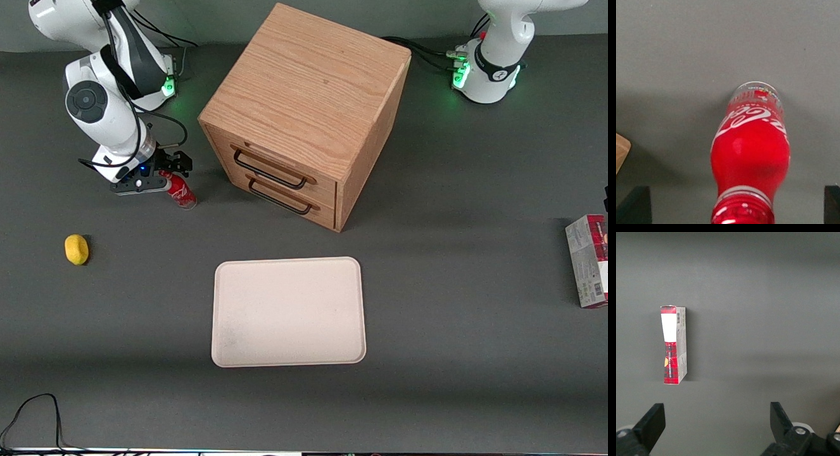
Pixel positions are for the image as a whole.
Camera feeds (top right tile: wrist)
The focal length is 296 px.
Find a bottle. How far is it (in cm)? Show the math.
Position in the image: (749, 167)
Opposite edges: (713, 175), (785, 176)
Size in pixels = √((785 − 713)² + (176 − 175)²) = 72 px
Real size ≈ 4.3 cm
Distance from the camera = focal length × real size / size in pixels = 296 × 4.3 / 72 = 17.7 cm
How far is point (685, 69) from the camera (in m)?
0.29
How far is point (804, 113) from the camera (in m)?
0.30
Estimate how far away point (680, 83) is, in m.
0.29
